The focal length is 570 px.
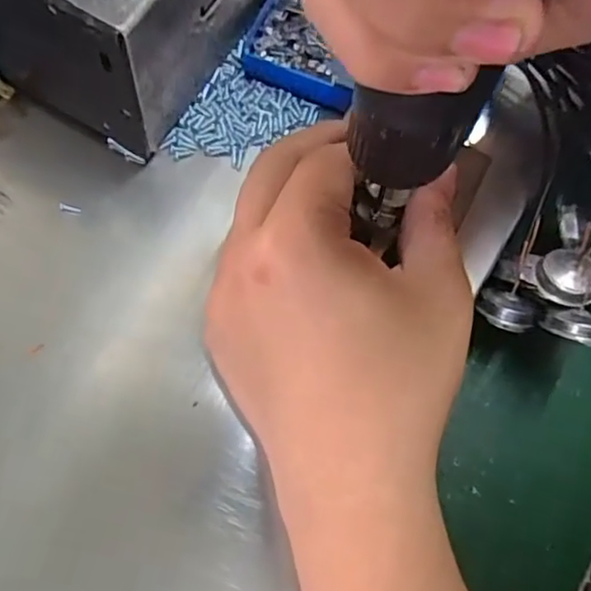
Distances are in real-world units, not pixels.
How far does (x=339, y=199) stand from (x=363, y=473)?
8.7 cm

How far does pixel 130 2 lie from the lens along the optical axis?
0.196 meters

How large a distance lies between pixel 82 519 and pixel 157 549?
0.241ft

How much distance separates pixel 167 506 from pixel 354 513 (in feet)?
1.297

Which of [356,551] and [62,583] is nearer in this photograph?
[356,551]

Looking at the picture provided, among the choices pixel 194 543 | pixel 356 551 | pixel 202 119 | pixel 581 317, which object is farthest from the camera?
pixel 194 543

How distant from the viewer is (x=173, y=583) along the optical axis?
19.09 inches

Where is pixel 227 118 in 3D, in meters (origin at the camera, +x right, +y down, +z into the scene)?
(-0.033, -0.084, 0.276)

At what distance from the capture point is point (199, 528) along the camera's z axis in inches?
20.27

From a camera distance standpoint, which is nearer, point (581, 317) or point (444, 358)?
point (444, 358)

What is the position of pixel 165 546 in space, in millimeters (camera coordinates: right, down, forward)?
(-120, 231, 498)

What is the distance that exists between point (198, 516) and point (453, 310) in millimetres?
415

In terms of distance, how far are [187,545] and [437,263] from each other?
0.411m

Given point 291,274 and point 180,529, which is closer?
point 291,274

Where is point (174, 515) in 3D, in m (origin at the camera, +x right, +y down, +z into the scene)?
(-0.115, 0.209, 0.515)

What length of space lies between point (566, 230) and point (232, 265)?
0.167m

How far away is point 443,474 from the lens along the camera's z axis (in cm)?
25.5

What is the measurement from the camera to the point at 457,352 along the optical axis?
7.22 inches

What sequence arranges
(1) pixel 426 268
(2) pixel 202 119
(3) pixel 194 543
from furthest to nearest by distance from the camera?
(3) pixel 194 543, (2) pixel 202 119, (1) pixel 426 268

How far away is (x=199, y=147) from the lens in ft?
0.891

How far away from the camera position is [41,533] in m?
0.467

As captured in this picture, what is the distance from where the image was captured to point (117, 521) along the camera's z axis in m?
0.496

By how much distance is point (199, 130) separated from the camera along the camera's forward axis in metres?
0.273
